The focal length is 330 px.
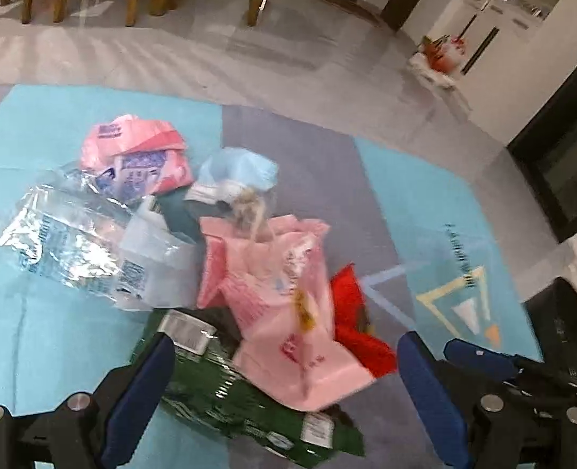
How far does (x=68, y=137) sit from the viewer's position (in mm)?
241

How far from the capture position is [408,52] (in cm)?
260.6

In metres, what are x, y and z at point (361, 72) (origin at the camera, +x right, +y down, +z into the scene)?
(0.392, -0.881, 1.595)

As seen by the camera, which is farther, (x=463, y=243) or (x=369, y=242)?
(x=463, y=243)

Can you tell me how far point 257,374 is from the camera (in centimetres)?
14.8

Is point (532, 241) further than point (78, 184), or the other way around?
point (532, 241)

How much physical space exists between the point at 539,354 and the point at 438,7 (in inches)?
132.02

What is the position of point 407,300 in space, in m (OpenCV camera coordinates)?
(0.111, 0.061, 0.289)

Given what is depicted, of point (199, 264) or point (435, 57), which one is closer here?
point (199, 264)

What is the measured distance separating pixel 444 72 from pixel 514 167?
3.121ft

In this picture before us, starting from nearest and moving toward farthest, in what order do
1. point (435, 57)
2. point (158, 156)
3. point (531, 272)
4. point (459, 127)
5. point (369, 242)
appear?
point (158, 156) < point (369, 242) < point (531, 272) < point (459, 127) < point (435, 57)

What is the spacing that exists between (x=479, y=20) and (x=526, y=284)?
2.242m

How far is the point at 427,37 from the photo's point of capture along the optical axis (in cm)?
243.1

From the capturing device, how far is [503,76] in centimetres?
171.7

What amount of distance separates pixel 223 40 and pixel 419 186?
121.8 cm

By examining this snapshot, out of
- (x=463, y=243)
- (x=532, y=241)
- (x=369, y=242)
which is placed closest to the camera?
(x=369, y=242)

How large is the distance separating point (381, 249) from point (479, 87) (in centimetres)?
236.0

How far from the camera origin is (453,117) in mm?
1862

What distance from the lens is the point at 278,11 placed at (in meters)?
1.825

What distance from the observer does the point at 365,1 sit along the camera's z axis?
11.461 feet

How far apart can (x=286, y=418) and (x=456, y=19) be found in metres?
3.274

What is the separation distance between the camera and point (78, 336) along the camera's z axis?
0.162 metres

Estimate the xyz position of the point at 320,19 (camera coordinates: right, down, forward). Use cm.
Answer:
(23.9, -162.6, 208.8)
